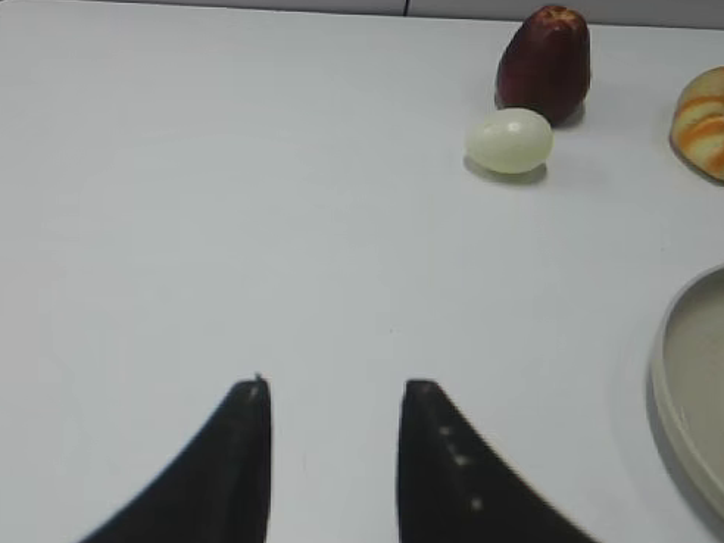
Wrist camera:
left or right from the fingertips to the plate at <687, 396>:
Right
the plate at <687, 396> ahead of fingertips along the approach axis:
9 in
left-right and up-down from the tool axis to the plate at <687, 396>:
7 in to the right and 5 in down
